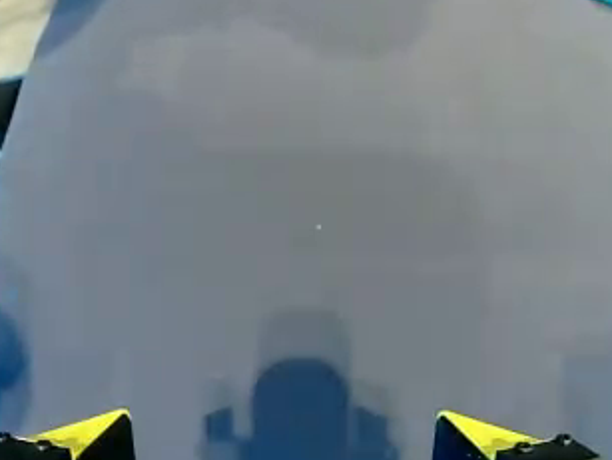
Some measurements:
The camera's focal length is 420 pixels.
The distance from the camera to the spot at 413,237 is thirty centimetres.
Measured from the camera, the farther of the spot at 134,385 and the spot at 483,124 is the spot at 483,124.
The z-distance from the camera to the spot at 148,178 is thirty-two centimetres.
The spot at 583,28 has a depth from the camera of thirty-six centimetres.
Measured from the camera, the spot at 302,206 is thirty-one centimetres away.
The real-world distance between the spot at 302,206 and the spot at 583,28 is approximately thirty-nine centimetres.
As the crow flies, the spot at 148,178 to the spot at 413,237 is twenty-one centimetres.
